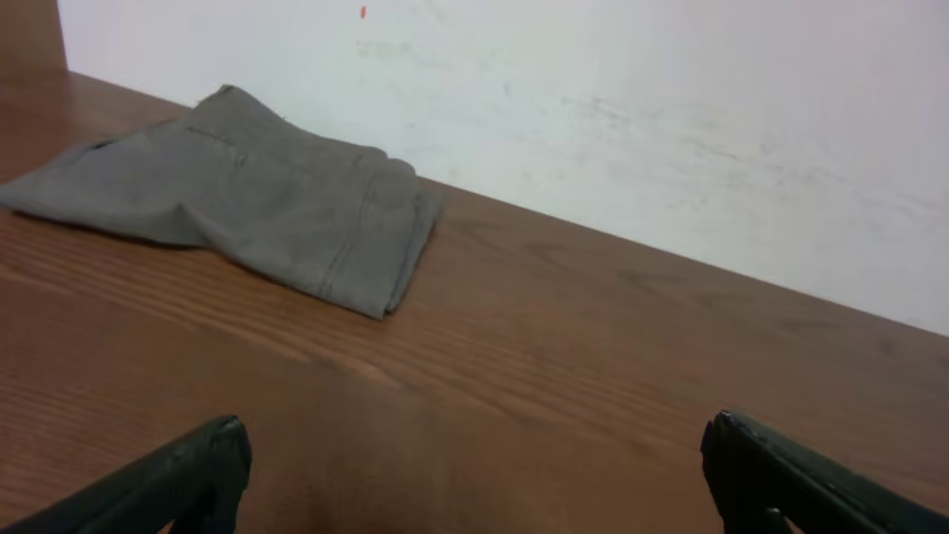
Relative to the hand, does the grey garment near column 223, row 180 fall on the left or right? -> Easy: left.
Moving forward 20 centimeters along where it's aimed, does the hand stay short of the grey garment? -> Yes
